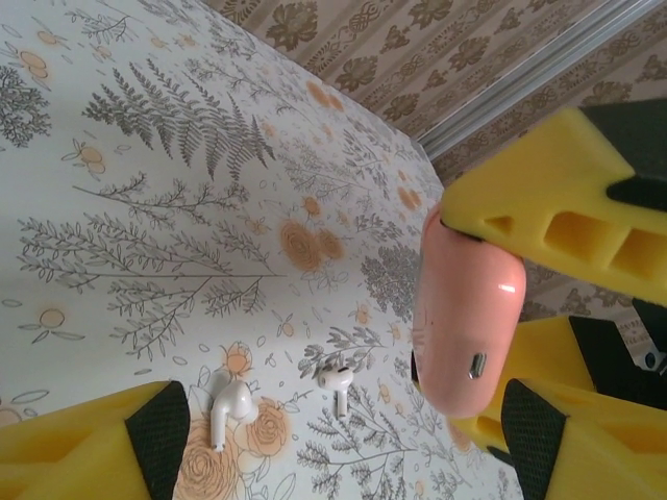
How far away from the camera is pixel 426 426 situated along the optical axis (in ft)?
1.082

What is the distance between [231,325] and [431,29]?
0.541 meters

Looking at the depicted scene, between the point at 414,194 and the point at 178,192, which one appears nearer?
the point at 178,192

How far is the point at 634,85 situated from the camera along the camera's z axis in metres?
0.650

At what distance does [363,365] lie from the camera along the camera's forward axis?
305 millimetres

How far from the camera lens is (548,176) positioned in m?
0.077

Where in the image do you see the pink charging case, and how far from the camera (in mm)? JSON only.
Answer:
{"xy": [465, 313], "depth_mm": 90}

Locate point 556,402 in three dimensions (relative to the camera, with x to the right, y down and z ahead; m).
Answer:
(0.042, 0.029, 0.077)

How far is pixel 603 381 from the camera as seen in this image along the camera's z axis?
13.9cm

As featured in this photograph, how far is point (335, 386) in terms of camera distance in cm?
25.8

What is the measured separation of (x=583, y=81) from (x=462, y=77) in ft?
0.682

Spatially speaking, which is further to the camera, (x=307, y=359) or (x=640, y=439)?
(x=307, y=359)

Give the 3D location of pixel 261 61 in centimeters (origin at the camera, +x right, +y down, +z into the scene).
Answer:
(-8.1, -20.0, 42.8)

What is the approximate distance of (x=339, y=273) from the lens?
34.2 cm

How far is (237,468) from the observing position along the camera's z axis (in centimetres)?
19.1

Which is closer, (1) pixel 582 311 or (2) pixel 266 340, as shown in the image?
(2) pixel 266 340

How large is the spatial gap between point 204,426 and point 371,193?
34.5 centimetres

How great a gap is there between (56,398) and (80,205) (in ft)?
0.300
